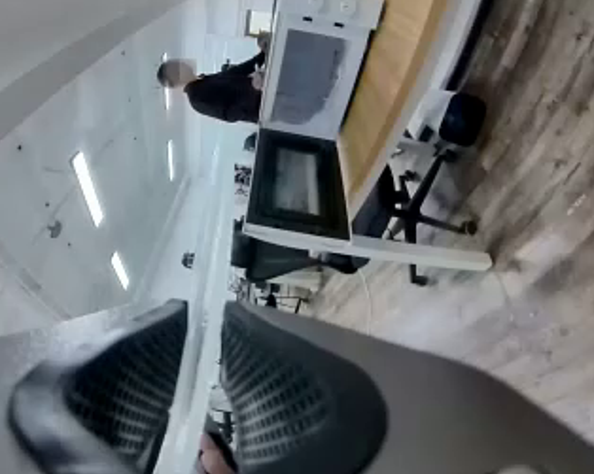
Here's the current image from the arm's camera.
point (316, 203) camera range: 0.693 m
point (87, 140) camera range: 3.198 m
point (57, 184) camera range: 2.787 m
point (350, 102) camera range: 0.765 m
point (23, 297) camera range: 2.468 m
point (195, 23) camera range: 4.168 m
